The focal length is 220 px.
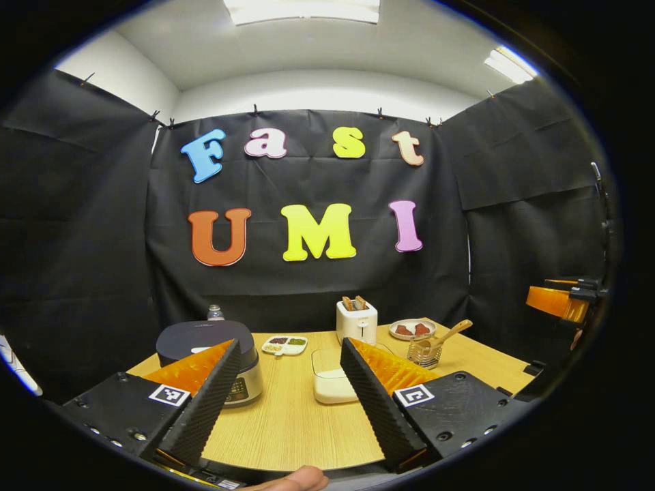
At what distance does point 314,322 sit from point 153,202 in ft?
3.548

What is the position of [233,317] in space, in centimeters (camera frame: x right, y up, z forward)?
(-43.3, -38.8, 90.2)

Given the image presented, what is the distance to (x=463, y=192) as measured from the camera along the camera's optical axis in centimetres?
112.0

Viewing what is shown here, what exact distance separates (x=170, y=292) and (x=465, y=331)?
68.66 inches

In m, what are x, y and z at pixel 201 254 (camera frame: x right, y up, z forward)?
(-0.591, -0.049, 0.901)

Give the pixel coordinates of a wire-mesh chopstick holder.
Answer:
(425, 352)

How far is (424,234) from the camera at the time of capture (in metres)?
1.100

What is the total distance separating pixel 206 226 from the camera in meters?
0.923

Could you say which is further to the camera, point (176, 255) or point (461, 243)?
point (461, 243)

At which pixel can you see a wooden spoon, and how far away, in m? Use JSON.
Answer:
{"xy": [449, 334], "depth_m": 0.466}

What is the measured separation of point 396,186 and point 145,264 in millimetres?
1378

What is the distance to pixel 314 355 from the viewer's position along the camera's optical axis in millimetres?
640

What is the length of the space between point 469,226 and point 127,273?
6.034 ft

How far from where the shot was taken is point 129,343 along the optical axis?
1.862ft

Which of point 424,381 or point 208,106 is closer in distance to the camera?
point 424,381

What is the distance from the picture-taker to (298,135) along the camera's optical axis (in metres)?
1.051

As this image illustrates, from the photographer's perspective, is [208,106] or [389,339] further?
[208,106]

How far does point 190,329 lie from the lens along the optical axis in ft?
1.315

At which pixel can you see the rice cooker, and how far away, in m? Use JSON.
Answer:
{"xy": [205, 335], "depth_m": 0.381}

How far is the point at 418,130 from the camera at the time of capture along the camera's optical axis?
3.844 ft
